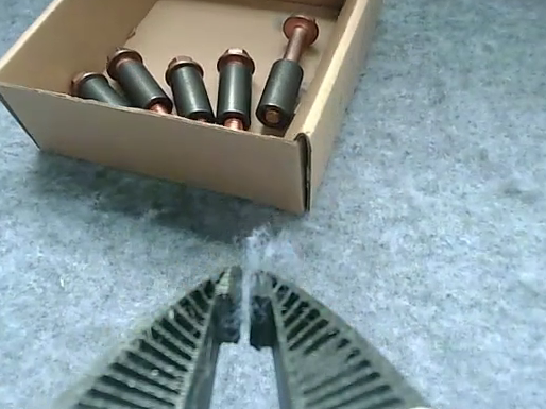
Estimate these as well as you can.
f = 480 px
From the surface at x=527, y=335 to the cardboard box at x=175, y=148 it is 0.159 m.
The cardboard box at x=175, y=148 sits 0.210 m from the camera.
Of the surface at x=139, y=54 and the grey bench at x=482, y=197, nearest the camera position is the grey bench at x=482, y=197.
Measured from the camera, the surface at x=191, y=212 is 0.224 m away.
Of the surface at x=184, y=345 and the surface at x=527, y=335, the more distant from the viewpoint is the surface at x=527, y=335.
